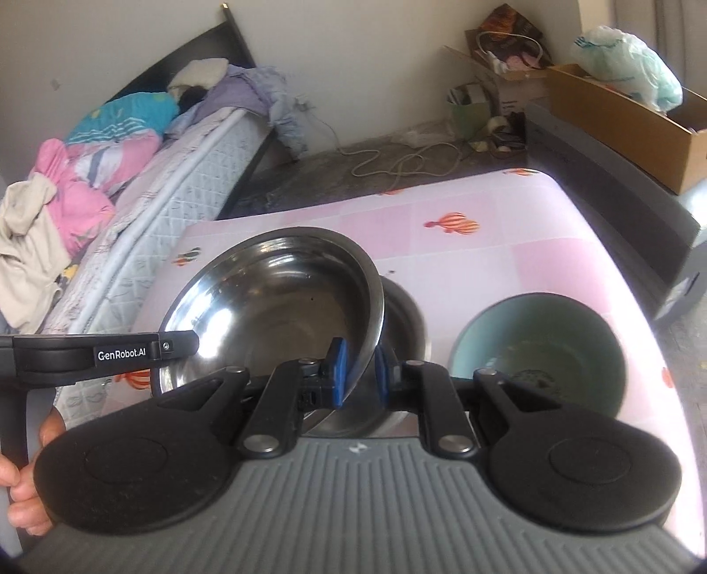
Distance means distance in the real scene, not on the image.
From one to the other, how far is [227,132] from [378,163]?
0.690m

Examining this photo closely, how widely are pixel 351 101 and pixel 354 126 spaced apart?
0.462 feet

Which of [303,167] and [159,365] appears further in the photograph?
[303,167]

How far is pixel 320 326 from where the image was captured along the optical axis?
0.635 ft

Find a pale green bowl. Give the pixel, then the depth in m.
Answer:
(544, 349), 0.201 m

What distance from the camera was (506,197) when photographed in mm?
359

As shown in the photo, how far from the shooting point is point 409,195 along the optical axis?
1.387 feet

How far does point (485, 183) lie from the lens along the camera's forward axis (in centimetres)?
38.9

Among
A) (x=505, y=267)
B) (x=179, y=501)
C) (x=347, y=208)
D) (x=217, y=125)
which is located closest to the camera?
(x=179, y=501)

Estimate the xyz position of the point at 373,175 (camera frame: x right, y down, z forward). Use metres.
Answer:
(0.064, -0.410, 1.404)

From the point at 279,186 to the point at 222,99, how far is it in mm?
551

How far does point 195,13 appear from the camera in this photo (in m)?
1.133

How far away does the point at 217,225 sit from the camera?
1.721ft

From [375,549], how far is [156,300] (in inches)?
19.76

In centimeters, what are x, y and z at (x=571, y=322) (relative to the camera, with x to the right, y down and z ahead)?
(14.1, 3.5, 18.5)

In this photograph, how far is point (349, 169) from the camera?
4.944 feet

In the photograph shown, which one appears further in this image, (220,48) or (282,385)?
(220,48)

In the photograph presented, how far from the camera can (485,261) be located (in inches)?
12.03
